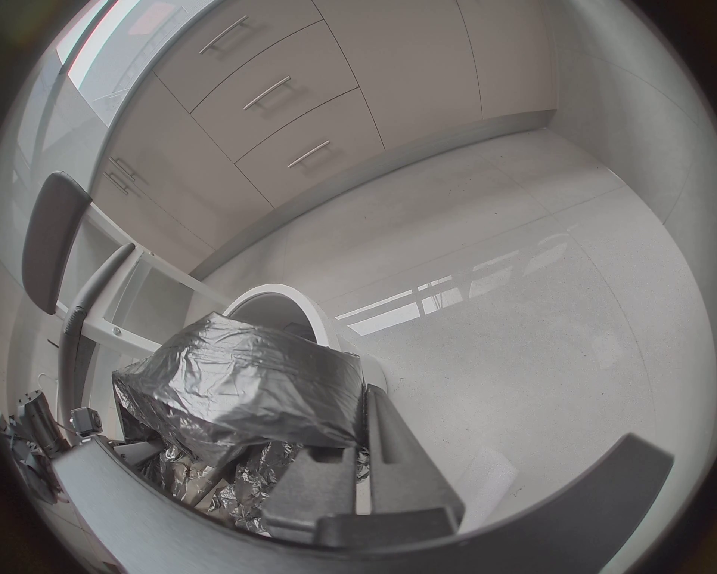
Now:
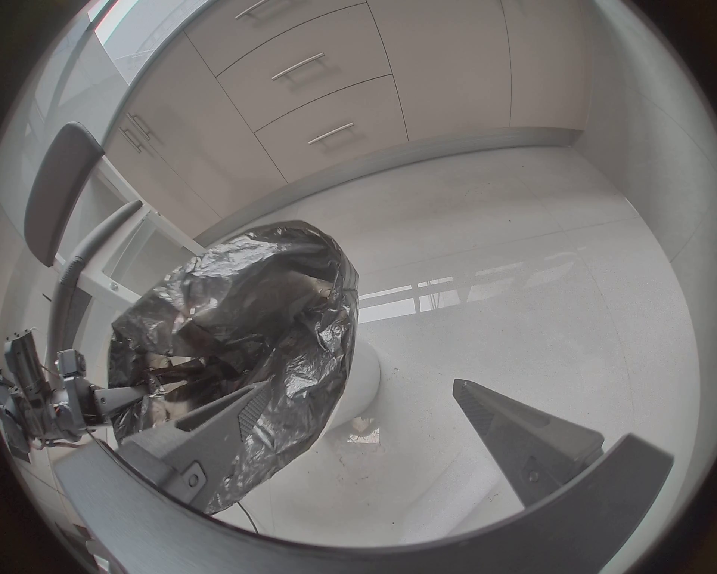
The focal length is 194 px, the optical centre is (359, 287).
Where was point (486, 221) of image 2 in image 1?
[472, 218]
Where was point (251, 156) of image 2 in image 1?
[236, 187]
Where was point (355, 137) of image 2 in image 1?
[333, 154]
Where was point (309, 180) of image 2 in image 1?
[294, 202]
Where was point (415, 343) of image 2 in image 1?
[417, 350]
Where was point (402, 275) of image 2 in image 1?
[396, 284]
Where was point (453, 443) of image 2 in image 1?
[469, 444]
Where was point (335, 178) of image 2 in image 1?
[320, 197]
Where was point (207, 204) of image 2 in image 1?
[199, 238]
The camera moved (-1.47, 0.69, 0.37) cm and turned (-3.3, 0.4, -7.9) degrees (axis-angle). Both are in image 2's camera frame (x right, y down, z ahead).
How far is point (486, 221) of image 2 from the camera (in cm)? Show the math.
Match in image 1: (472, 218)
Lens distortion: too large to triangulate
Estimated depth ≈ 43.4 cm
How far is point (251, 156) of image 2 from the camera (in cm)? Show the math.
Match in image 1: (236, 187)
Lens distortion: too large to triangulate
Estimated depth ≈ 53.6 cm
